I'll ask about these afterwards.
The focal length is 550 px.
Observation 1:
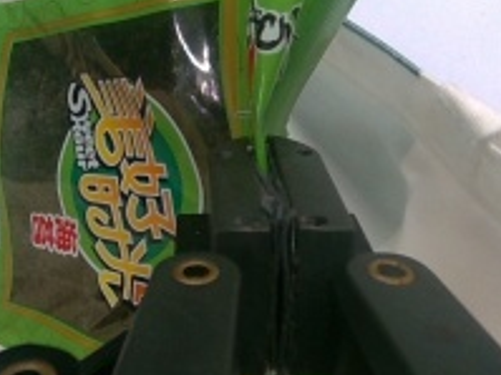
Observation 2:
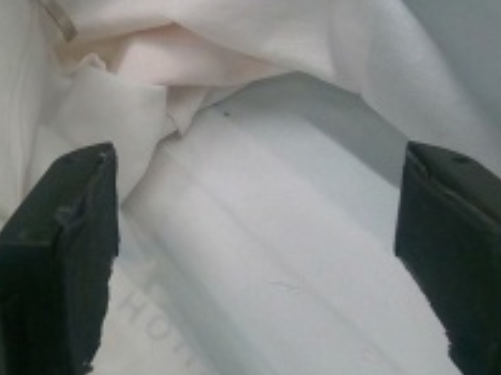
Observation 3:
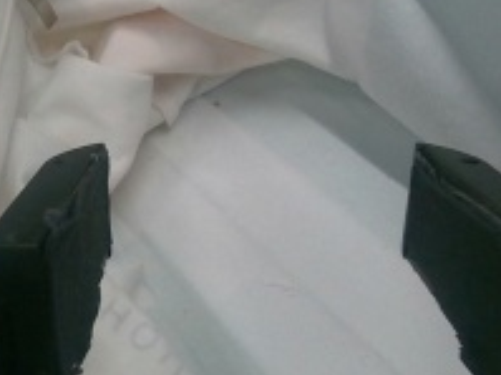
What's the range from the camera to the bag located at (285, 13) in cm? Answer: 22.1
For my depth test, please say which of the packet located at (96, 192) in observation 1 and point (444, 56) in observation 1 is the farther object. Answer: point (444, 56) in observation 1
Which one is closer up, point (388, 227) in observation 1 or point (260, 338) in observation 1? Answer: point (260, 338) in observation 1
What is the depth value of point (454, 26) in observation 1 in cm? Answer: 34.4
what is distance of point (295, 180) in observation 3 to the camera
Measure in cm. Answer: 23.8
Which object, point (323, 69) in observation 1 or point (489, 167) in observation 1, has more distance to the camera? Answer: point (323, 69) in observation 1
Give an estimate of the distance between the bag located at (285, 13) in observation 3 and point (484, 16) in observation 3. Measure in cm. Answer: 7.4
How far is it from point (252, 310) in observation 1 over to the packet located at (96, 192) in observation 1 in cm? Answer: 7.8
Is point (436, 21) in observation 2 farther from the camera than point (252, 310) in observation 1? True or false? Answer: true
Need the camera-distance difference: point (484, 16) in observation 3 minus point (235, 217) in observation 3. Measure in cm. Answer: -3.8
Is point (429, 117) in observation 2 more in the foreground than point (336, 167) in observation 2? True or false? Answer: true
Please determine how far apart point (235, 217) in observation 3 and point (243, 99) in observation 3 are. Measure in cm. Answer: 6.5
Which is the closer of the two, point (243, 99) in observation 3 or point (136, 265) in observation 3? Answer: point (136, 265) in observation 3
